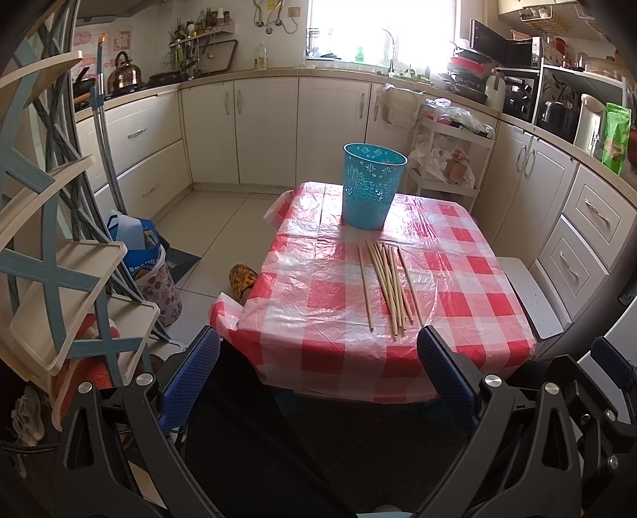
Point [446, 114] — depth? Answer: 32.1 inches.
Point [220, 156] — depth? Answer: 53.0 inches.
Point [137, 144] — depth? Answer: 35.2 inches.
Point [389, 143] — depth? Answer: 46.0 inches.
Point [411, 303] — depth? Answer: 14.5 inches.
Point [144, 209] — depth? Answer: 42.1 inches.
